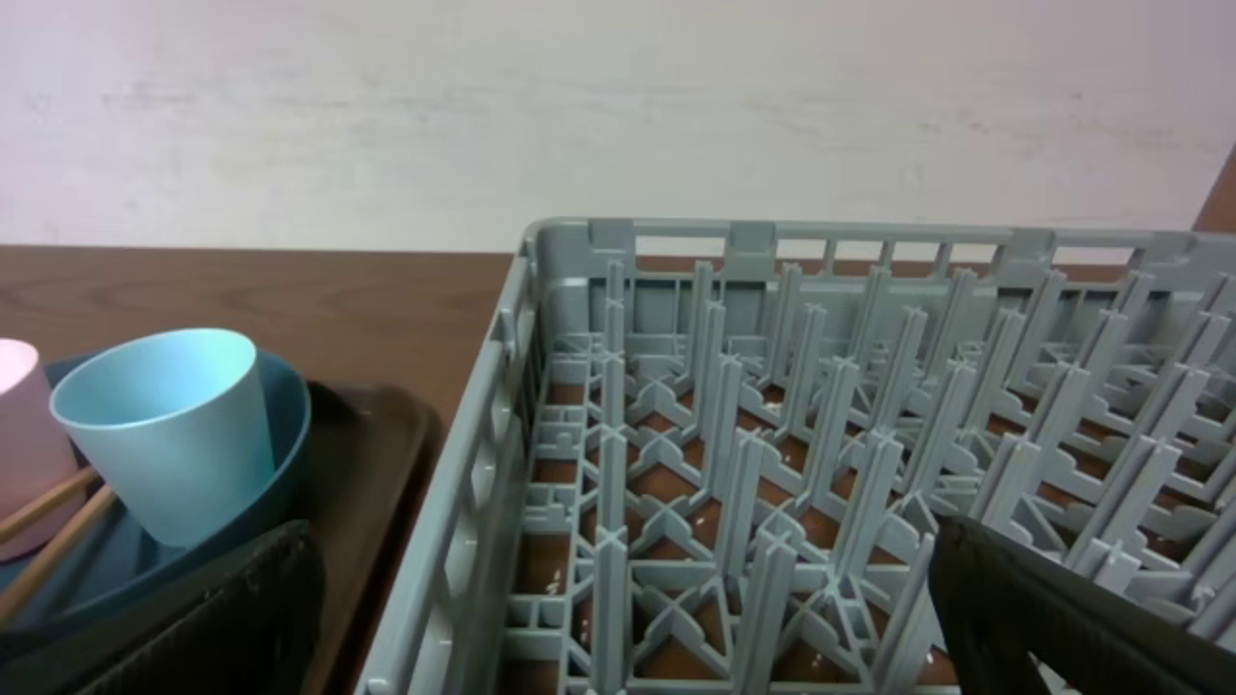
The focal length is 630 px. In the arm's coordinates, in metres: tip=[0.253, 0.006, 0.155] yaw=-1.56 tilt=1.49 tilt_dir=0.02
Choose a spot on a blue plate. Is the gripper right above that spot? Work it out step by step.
Blue plate: at (118, 562)
Where the gripper would land: below the picture
Error right in the picture ≈ -0.231 m
Error up in the picture ≈ 0.132 m
Picture right, in the arm's axes = (cos(yaw), sin(yaw)) = (cos(-1.56), sin(-1.56)) = (0.011, -1.000)
Picture up, in the arm's axes = (-sin(yaw), cos(yaw)) = (1.000, 0.011)
Move = error right × picture right + error up × picture up = -0.231 × (0.011, -1.000) + 0.132 × (1.000, 0.011) = (0.129, 0.232) m
Target = tip + move = (0.253, 0.006) + (0.129, 0.232) = (0.382, 0.238) m
Distance to move = √(0.129² + 0.232²) = 0.265 m
Lined up (within 0.02 m)? 0.265 ≥ 0.02, so no
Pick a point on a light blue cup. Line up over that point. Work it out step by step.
Light blue cup: at (196, 416)
Where the gripper would land: below the picture
Error right in the picture ≈ -0.172 m
Error up in the picture ≈ 0.139 m
Picture right, in the arm's axes = (cos(yaw), sin(yaw)) = (cos(-1.56), sin(-1.56)) = (0.011, -1.000)
Picture up, in the arm's axes = (-sin(yaw), cos(yaw)) = (1.000, 0.011)
Move = error right × picture right + error up × picture up = -0.172 × (0.011, -1.000) + 0.139 × (1.000, 0.011) = (0.137, 0.174) m
Target = tip + move = (0.253, 0.006) + (0.137, 0.174) = (0.390, 0.180) m
Distance to move = √(0.137² + 0.174²) = 0.221 m
Lined up to begin with (within 0.02 m)? 0.221 ≥ 0.02, so no
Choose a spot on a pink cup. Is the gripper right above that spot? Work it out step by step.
Pink cup: at (35, 452)
Where the gripper would land: below the picture
Error right in the picture ≈ -0.258 m
Error up in the picture ≈ 0.148 m
Picture right, in the arm's axes = (cos(yaw), sin(yaw)) = (cos(-1.56), sin(-1.56)) = (0.011, -1.000)
Picture up, in the arm's axes = (-sin(yaw), cos(yaw)) = (1.000, 0.011)
Move = error right × picture right + error up × picture up = -0.258 × (0.011, -1.000) + 0.148 × (1.000, 0.011) = (0.145, 0.260) m
Target = tip + move = (0.253, 0.006) + (0.145, 0.260) = (0.398, 0.266) m
Distance to move = √(0.145² + 0.260²) = 0.298 m
Lined up (within 0.02 m)? 0.298 ≥ 0.02, so no
